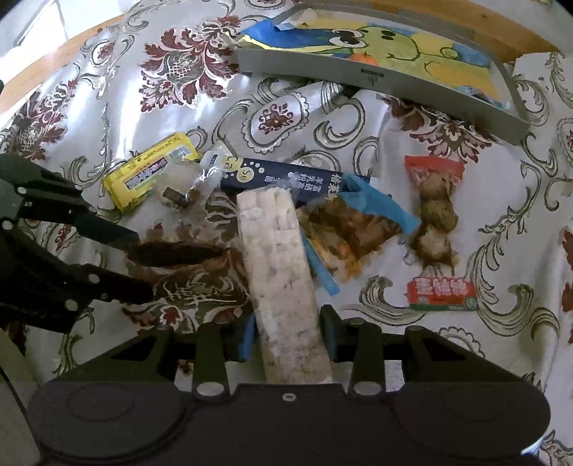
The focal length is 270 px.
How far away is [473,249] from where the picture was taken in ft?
0.643

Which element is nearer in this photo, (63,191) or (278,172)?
(63,191)

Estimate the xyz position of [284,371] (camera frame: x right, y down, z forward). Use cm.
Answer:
(-0.2, 5.8, 11.5)

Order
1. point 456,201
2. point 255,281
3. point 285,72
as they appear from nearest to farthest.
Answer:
point 255,281 < point 456,201 < point 285,72

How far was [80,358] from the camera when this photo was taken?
0.518ft

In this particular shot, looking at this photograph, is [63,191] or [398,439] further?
[63,191]

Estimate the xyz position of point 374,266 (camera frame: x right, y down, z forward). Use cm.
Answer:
(6.6, 1.4, 19.8)

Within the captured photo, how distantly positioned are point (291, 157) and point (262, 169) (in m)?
0.030

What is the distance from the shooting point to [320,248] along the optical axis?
0.660ft

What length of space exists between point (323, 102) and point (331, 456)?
30.5 cm

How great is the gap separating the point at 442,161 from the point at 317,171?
4.80 inches

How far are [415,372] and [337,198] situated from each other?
16.3cm

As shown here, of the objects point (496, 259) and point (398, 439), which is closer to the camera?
point (398, 439)

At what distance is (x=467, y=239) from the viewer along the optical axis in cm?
20.1

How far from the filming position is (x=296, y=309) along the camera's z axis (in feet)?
0.420

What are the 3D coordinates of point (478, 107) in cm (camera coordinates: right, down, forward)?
(19.4, -14.3, 19.5)

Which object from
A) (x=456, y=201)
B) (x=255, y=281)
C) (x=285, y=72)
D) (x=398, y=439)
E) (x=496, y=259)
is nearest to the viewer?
(x=398, y=439)

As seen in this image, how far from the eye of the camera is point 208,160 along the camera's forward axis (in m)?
0.252

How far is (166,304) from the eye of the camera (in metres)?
0.176

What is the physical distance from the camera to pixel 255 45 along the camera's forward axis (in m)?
0.246

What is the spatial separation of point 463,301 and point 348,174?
0.142 metres

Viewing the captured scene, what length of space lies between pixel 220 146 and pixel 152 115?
0.392ft

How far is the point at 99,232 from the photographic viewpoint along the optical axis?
0.535 ft
